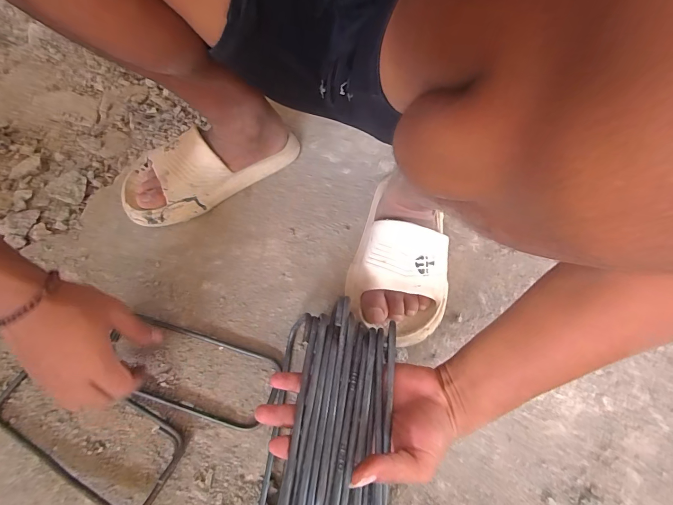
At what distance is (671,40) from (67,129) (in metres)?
0.728

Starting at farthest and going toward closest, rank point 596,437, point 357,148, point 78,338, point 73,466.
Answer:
1. point 357,148
2. point 596,437
3. point 73,466
4. point 78,338

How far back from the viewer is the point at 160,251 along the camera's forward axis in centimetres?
44.7

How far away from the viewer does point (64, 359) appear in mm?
268

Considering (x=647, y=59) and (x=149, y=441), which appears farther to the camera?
(x=149, y=441)

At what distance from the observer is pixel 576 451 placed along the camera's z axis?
0.385 meters

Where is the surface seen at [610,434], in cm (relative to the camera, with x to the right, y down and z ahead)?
(29.9, 20.0, 39.7)

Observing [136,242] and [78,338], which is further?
[136,242]

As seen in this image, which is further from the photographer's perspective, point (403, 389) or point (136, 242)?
point (136, 242)

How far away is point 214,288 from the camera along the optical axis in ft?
1.402

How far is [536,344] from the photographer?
28.0 cm

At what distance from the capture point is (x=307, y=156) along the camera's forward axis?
22.16 inches

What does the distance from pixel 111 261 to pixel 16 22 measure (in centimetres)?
70.0

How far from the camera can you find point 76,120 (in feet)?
1.831

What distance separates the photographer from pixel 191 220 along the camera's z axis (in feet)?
1.557

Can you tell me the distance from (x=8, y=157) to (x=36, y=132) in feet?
0.225

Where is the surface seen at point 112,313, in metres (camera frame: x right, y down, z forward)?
(-0.210, 0.057, 0.303)

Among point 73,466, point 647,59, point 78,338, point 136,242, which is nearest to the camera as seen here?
point 647,59

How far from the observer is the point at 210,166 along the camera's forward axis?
0.454 metres

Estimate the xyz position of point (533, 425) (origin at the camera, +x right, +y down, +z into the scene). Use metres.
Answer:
(0.215, 0.191, 0.391)

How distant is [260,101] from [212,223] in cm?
17.8

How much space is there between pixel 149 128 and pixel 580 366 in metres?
0.663

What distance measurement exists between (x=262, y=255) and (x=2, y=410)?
0.322 metres
